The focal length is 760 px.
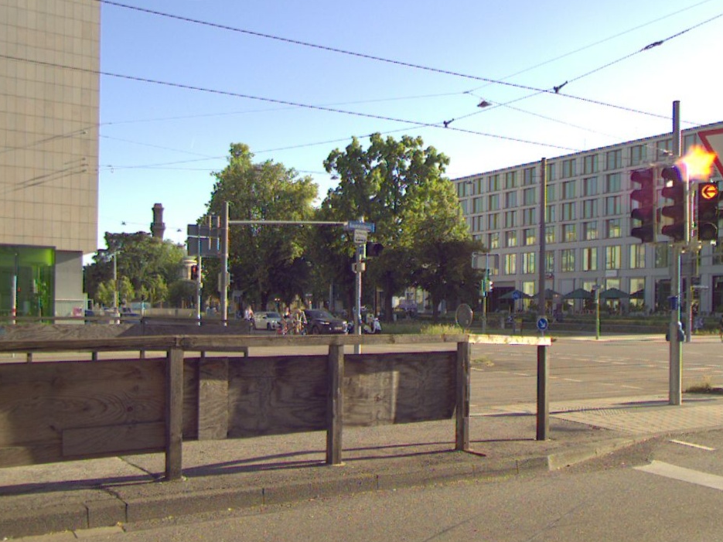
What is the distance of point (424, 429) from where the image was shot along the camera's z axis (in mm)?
8183

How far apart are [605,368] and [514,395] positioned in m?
6.06

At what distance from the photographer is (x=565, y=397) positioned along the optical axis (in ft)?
38.2

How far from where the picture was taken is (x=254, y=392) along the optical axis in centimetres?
613

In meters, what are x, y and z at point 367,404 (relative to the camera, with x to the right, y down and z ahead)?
(0.05, 1.15, 6.73)

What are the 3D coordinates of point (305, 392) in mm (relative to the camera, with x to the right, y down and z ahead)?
(-482, 981, 6358)

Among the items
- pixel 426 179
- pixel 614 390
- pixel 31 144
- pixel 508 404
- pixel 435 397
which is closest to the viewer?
pixel 435 397

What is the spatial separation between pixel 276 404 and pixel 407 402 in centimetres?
136

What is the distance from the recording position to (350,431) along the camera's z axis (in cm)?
806

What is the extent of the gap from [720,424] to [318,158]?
60093 mm

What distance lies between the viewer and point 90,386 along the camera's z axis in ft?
17.6

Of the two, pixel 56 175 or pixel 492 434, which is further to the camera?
pixel 56 175

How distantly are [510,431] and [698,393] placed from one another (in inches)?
208

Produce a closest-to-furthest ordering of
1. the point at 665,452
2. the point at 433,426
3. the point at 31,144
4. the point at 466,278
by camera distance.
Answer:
the point at 665,452 < the point at 433,426 < the point at 31,144 < the point at 466,278

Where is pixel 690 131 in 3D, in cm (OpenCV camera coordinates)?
(472, -193, 1124)

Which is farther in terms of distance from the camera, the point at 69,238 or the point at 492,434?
the point at 69,238

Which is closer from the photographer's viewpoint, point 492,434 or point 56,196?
point 492,434

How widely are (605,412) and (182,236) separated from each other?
27.1 meters

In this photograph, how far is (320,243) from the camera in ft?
232

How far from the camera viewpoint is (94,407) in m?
5.36

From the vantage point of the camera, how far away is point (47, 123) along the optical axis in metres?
37.6

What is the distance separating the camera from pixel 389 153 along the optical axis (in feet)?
219

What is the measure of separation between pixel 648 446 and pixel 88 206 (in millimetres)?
35326
